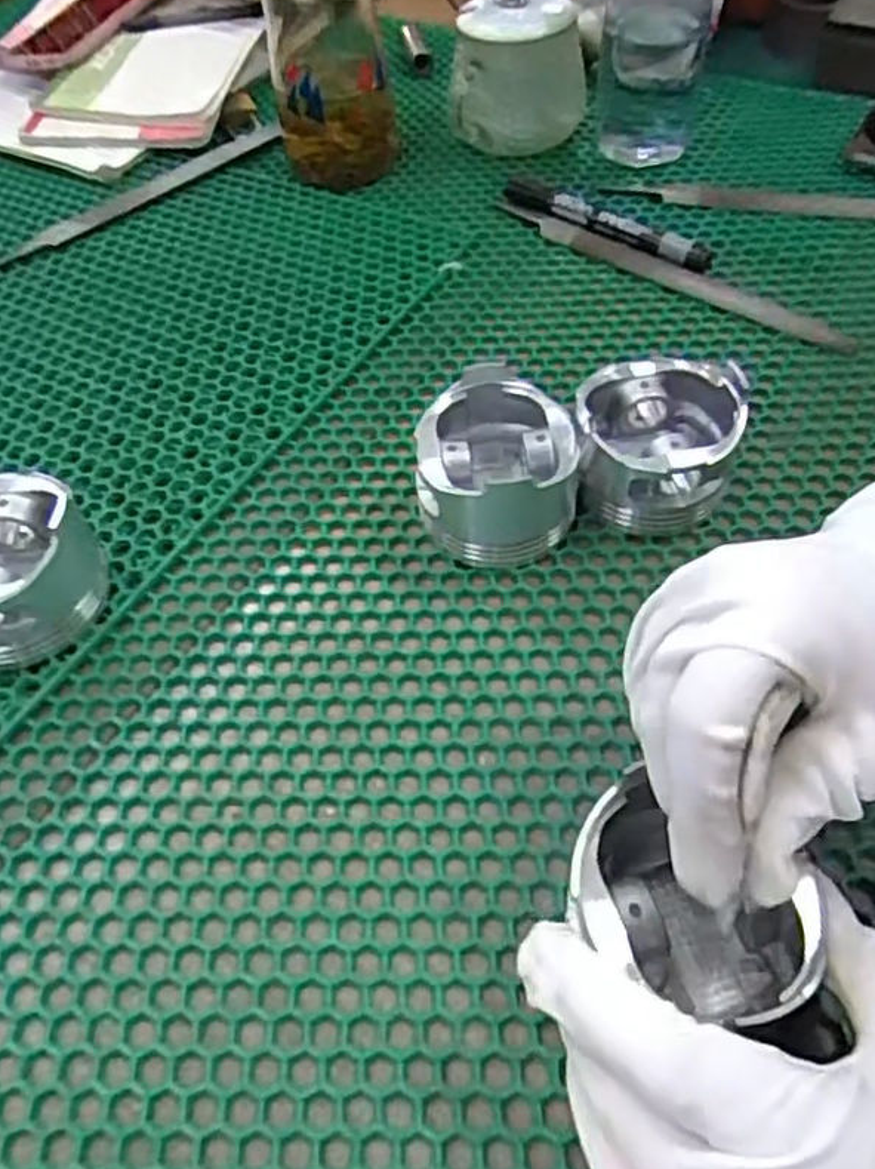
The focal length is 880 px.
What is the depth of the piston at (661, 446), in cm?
40.8
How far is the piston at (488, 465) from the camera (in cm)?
40.1
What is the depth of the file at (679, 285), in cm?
52.9
